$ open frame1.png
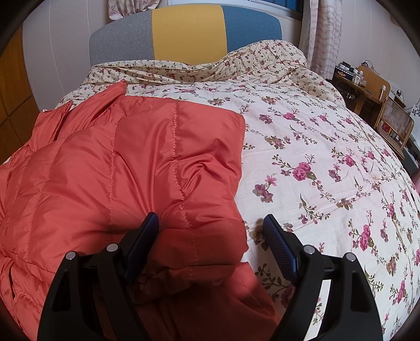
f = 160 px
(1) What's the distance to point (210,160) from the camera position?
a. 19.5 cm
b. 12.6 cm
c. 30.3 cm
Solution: b
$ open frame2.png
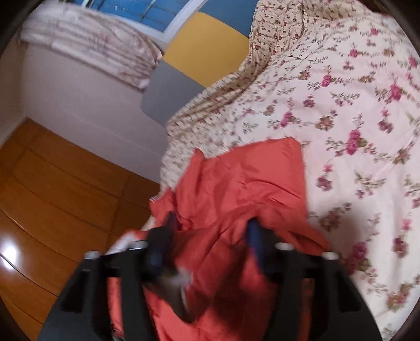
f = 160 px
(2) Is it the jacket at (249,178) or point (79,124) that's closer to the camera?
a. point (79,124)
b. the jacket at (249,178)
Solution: b
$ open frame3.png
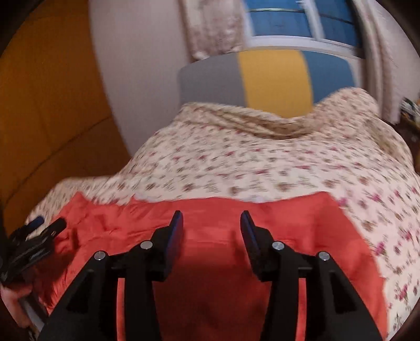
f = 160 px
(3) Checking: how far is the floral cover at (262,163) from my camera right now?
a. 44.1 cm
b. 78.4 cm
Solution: a
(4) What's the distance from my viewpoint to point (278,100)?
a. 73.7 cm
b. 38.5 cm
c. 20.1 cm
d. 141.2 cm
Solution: a
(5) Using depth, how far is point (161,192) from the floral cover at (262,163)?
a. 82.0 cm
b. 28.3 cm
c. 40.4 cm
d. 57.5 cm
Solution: b
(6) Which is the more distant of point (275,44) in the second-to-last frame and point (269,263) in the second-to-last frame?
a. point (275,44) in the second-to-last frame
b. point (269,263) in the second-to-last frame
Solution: a
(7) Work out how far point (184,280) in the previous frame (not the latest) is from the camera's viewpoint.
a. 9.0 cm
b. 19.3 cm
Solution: a
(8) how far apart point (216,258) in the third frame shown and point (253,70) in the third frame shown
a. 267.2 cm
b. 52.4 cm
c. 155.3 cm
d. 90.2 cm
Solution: d
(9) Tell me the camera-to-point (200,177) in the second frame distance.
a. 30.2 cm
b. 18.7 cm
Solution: a
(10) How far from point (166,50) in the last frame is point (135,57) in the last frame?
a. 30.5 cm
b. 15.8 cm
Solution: a
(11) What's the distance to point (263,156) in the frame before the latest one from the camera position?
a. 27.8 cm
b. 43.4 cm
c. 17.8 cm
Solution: c
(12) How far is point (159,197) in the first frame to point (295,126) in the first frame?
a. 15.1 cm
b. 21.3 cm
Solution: b
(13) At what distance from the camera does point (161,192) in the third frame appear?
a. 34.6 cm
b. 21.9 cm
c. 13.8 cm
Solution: a
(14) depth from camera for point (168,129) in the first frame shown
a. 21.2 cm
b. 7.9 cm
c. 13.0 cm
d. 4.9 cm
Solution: c
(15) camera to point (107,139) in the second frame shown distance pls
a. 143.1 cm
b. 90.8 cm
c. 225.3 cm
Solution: a
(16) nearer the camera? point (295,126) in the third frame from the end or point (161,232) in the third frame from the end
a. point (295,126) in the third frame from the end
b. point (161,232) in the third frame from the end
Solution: b
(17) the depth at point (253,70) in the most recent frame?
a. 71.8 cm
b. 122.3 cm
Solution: a
